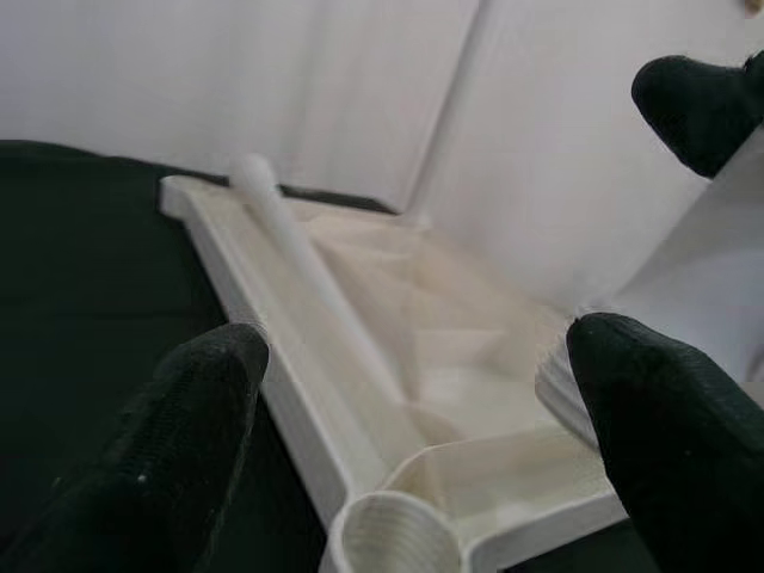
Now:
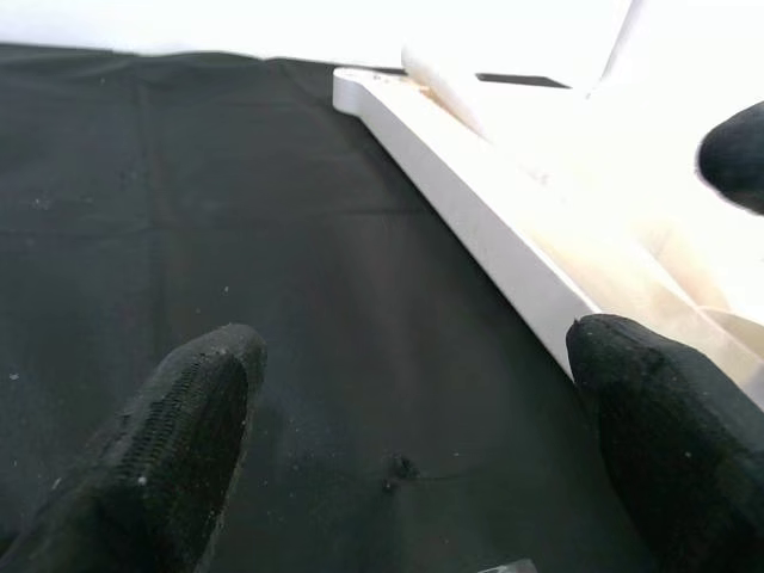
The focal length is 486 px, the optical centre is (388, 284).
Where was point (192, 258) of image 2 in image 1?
out of view
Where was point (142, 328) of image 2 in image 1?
out of view
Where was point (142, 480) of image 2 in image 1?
on the gripper
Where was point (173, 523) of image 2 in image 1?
on the gripper
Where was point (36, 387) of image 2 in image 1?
out of view
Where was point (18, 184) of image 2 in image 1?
out of view
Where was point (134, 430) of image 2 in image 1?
on the gripper
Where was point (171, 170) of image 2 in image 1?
out of view
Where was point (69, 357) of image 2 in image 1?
out of view
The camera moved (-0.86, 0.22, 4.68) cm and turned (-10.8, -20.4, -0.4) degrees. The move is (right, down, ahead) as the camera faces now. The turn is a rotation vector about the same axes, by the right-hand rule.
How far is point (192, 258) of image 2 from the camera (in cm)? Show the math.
Match in image 1: out of view, so can't triangulate
Depth ≈ 22.7 cm
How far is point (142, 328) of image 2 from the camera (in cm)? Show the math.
Match in image 1: out of view, so can't triangulate
Depth ≈ 18.6 cm
